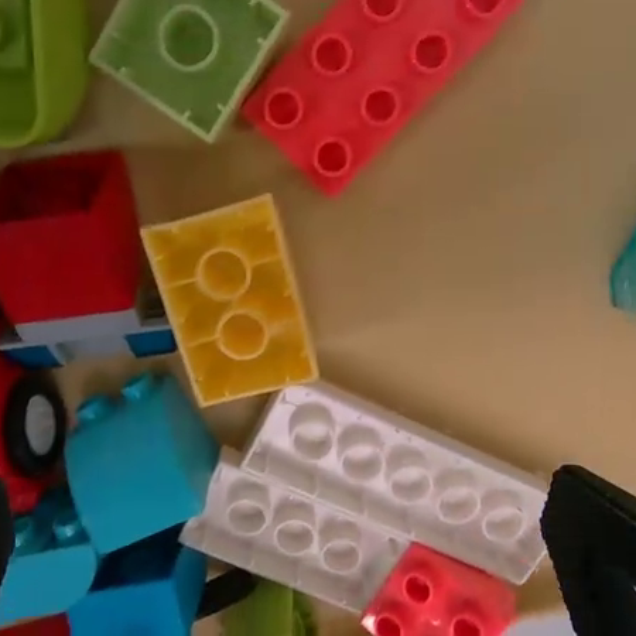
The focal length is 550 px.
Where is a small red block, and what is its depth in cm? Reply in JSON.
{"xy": [438, 594], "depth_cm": 16.0}
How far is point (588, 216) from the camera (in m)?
0.153
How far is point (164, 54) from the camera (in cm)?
12.1
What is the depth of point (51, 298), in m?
0.139
